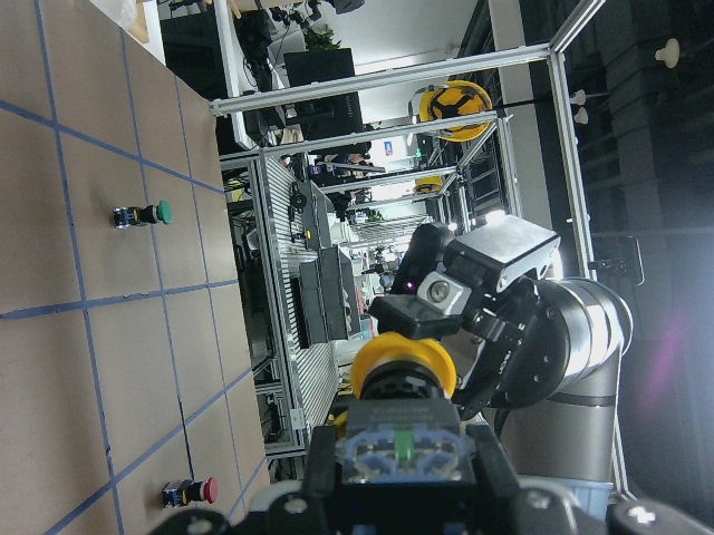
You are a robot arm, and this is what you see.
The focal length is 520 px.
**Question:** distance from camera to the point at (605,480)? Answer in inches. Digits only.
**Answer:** 15.3

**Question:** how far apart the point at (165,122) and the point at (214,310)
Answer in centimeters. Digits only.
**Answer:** 42.3

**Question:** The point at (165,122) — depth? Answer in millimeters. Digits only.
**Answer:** 1067

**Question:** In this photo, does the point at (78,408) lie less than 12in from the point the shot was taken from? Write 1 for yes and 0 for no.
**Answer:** 0

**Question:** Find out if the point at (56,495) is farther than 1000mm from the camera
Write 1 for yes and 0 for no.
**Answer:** 0

